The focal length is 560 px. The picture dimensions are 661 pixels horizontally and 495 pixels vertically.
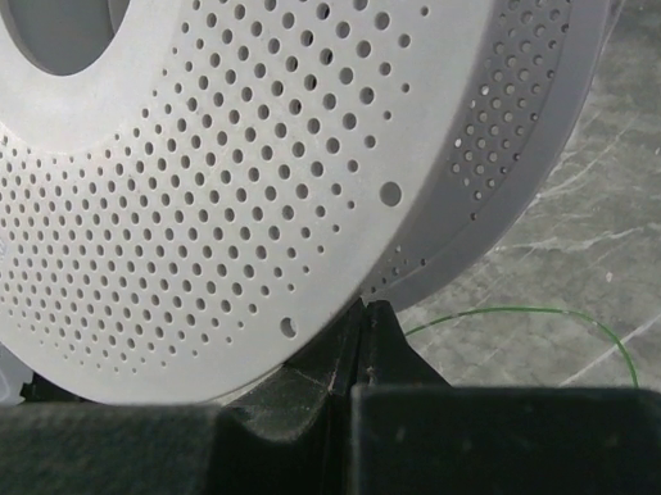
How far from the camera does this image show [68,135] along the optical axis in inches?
4.98

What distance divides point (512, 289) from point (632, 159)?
0.338 feet

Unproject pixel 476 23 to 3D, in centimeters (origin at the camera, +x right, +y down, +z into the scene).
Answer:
(2.0, -3.1, 7.5)

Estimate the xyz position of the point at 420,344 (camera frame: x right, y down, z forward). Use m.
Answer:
(0.062, 0.067, 0.381)

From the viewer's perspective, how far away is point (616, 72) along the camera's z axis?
32.5 centimetres

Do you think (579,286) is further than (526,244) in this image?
No

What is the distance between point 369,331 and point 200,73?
60 millimetres

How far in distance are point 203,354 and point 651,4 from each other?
35.1 cm

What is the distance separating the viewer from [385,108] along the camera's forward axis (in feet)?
0.275

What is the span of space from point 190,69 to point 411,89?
0.046m

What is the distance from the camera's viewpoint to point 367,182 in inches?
3.42

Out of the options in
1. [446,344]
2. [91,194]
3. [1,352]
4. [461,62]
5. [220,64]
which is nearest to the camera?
[461,62]

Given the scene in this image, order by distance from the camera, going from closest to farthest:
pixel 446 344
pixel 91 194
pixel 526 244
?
1. pixel 91 194
2. pixel 526 244
3. pixel 446 344

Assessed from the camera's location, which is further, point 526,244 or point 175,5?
point 526,244

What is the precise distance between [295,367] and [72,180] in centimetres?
6.8

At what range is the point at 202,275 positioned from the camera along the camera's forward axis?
109mm

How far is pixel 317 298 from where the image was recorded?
0.313 ft

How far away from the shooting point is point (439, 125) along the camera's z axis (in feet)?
0.263

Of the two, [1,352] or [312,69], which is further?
[1,352]

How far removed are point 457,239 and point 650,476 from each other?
123mm

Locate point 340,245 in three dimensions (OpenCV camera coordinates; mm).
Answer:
(2, 0, 91)

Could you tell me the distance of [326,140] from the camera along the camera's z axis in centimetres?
8.9

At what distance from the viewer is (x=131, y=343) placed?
0.124 meters
